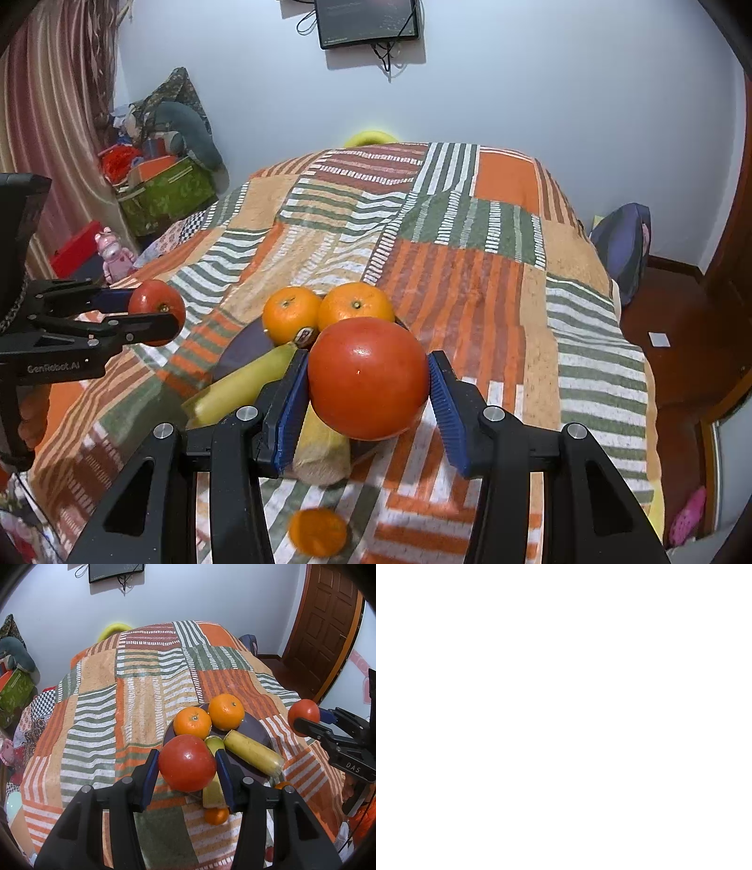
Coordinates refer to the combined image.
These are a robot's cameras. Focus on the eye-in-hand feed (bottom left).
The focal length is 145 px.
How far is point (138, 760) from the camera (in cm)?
21.7
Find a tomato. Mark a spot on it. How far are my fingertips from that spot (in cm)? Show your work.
Where the fingertips would meet: pixel (188, 753), depth ≈ 13.1 cm
Tomato: pixel (187, 762), depth ≈ 9.5 cm
Ahead = object depth - fingertip depth = 9.5 - 13.1 = -3.6 cm
Right of the fingertips ≈ -0.1 cm
Down from the fingertips ≈ -0.3 cm
Straight-line distance = √(ahead² + right² + down²) = √((-3.6)² + (-0.1)² + (-0.3)²) = 3.6 cm
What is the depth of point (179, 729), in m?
0.23
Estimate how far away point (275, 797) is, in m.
0.06
